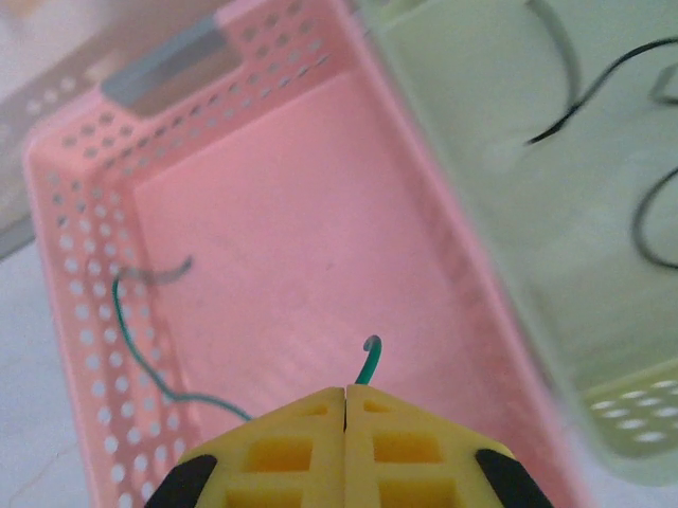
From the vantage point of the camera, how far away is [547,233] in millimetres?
238

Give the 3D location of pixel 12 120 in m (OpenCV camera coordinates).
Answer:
(-0.223, -0.091, 0.280)

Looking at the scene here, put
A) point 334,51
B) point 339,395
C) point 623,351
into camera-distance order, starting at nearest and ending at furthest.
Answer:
point 339,395 < point 623,351 < point 334,51

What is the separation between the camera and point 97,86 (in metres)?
0.24

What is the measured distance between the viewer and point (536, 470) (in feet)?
0.62

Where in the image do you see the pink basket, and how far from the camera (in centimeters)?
(74, 212), 25.9 centimeters

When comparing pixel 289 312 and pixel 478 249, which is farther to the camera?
pixel 289 312

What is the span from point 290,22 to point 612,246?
0.22 meters

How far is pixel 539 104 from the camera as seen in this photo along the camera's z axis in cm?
25.0

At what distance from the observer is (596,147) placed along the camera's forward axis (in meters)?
0.24

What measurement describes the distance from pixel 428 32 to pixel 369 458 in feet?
0.93

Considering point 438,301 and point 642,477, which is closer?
point 642,477

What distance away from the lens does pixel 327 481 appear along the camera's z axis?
0.188 ft

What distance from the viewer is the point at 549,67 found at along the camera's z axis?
9.90 inches

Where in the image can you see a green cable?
(368, 361)

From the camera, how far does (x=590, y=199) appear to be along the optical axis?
0.23 m

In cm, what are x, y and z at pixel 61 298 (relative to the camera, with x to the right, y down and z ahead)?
(-15.2, 2.5, 22.6)

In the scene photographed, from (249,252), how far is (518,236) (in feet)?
0.56

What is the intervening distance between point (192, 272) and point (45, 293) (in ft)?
0.46
